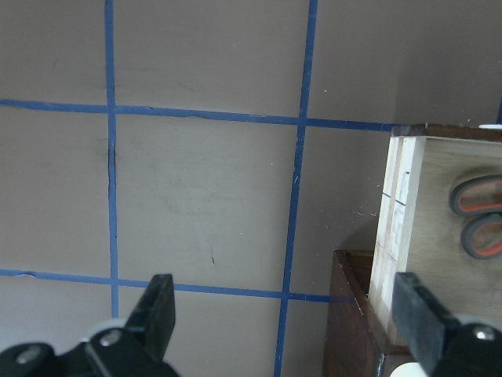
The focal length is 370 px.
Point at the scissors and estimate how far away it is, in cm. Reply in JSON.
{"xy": [476, 198], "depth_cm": 34.4}
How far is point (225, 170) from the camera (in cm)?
47.2
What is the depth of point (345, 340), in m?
0.407
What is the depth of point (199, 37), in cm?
43.7
